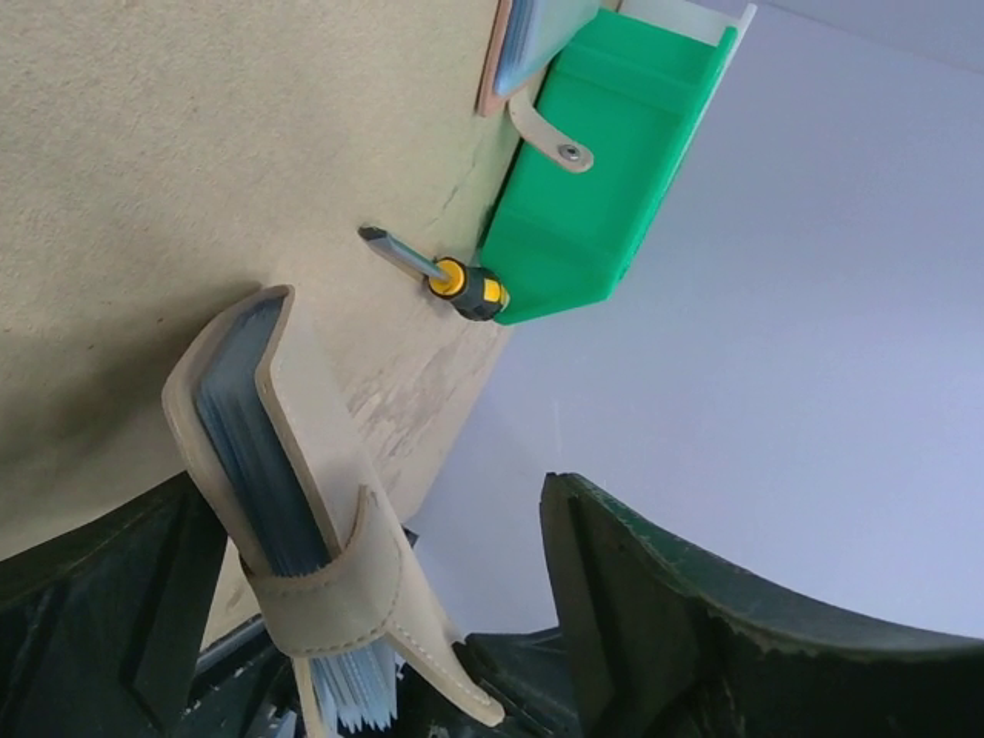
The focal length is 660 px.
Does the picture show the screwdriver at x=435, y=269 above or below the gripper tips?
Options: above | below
above
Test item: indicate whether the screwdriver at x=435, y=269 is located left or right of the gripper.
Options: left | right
right
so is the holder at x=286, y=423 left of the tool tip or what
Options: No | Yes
Yes
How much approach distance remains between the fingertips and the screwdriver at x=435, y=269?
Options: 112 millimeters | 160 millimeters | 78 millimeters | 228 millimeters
160 millimeters
